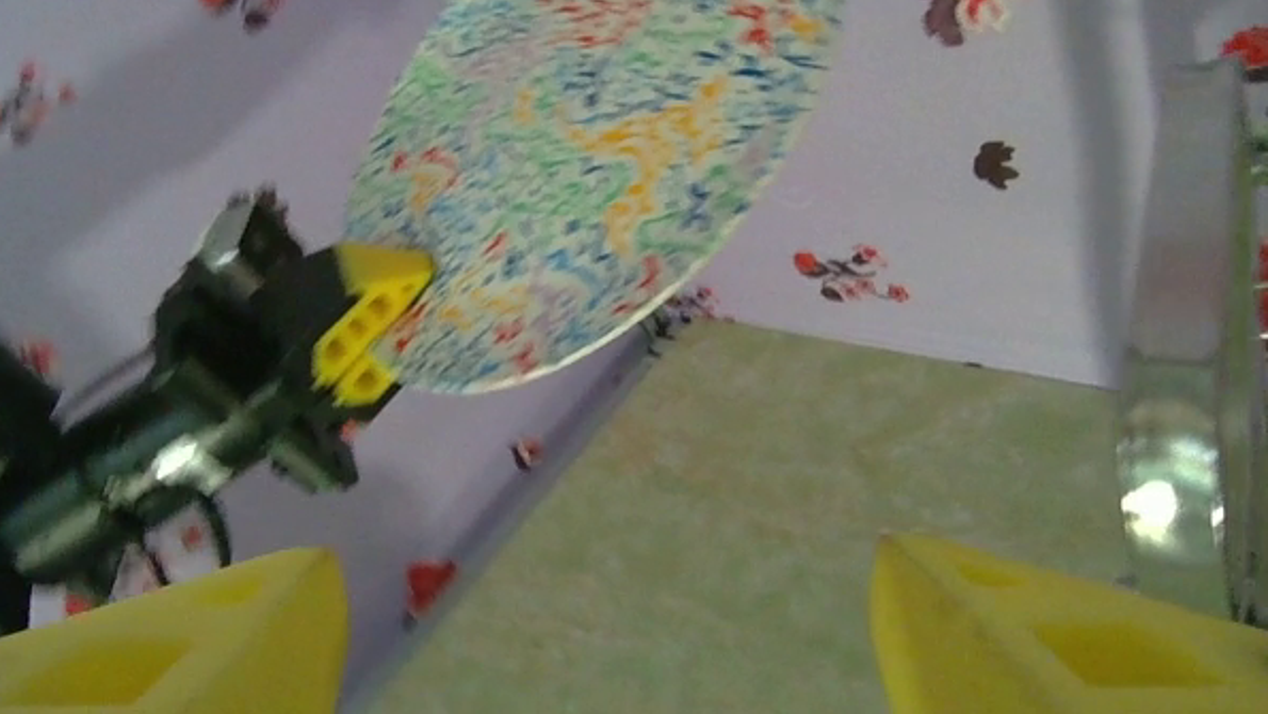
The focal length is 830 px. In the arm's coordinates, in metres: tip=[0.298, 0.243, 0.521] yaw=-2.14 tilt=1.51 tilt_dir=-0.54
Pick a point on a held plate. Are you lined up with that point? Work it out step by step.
Held plate: pixel (608, 105)
Spot straight below the gripper: below the image
Error right in the image ≈ -0.006 m
Error up in the image ≈ 0.242 m
Image right, in the arm's axes = (cos(yaw), sin(yaw)) = (cos(-2.14), sin(-2.14)) = (-0.539, -0.842)
Image up, in the arm's axes = (-sin(yaw), cos(yaw)) = (0.842, -0.539)
Move = error right × image right + error up × image up = -0.006 × (-0.539, -0.842) + 0.242 × (0.842, -0.539) = (0.207, -0.125) m
New position = tip + move = (0.298, 0.243) + (0.207, -0.125) = (0.505, 0.118) m
Distance to move = √(0.207² + (-0.125)²) = 0.242 m
Lined up (within 0.02 m)? 0.242 ≥ 0.02, so no
